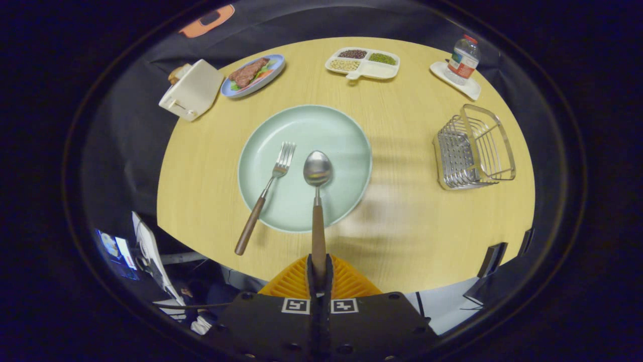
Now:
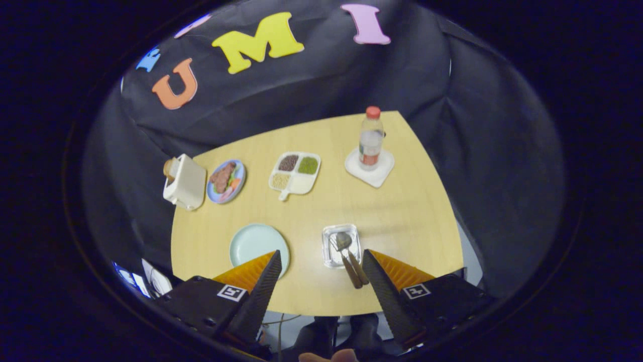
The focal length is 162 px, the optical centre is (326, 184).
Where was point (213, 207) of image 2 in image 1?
[228, 105]
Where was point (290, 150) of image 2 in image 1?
[352, 46]
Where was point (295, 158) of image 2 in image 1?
[362, 52]
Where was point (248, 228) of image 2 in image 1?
[285, 116]
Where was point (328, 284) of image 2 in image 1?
[429, 222]
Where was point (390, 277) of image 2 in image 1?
on the gripper
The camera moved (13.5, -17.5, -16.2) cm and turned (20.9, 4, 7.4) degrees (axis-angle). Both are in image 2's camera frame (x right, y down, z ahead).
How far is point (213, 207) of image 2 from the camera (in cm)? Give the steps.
Same point in image 1: (228, 105)
Lens distortion: too large to triangulate
Depth ≈ 51.4 cm
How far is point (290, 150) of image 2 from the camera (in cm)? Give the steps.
Same point in image 1: (352, 46)
Lens distortion: too large to triangulate
Depth ≈ 60.4 cm
